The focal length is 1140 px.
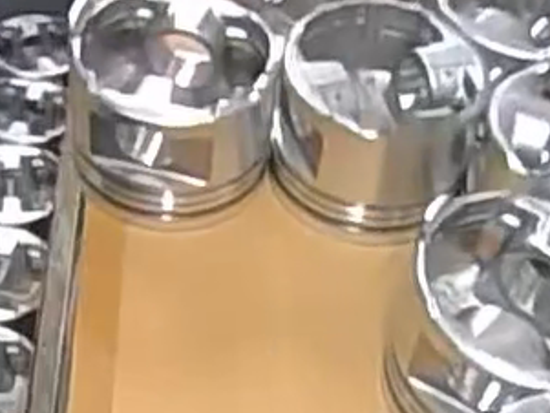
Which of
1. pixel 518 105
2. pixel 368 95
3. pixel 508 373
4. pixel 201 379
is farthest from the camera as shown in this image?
pixel 368 95

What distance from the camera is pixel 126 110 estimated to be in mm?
528

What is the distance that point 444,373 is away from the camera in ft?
1.57

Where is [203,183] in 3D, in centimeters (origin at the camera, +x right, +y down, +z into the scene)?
(-3.5, -1.1, 56.0)

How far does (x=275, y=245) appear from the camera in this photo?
57.5 centimetres

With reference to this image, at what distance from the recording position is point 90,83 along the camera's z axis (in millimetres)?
539

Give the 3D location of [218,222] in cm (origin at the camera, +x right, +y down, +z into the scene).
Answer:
(-2.9, 0.8, 58.4)

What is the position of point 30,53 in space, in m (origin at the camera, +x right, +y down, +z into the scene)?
(-0.267, -0.166, 1.226)

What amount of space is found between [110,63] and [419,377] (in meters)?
0.25

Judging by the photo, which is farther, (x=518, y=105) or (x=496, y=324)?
(x=518, y=105)

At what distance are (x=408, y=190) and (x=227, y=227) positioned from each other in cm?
9.5

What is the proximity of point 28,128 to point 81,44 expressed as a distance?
59.3 cm

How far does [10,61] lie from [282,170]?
0.69 metres

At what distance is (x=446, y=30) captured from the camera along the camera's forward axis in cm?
59.7

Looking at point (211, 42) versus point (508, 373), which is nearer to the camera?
point (508, 373)

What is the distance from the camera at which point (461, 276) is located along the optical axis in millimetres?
535

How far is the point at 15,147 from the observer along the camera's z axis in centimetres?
107.6

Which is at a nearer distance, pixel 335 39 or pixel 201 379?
pixel 201 379

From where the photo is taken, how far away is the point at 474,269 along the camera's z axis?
21.10 inches

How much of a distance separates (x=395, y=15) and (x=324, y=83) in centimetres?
7.4

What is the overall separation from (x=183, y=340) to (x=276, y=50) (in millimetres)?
149

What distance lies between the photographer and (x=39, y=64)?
1180 millimetres

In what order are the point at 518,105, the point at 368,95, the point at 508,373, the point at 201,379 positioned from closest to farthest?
the point at 508,373, the point at 201,379, the point at 518,105, the point at 368,95
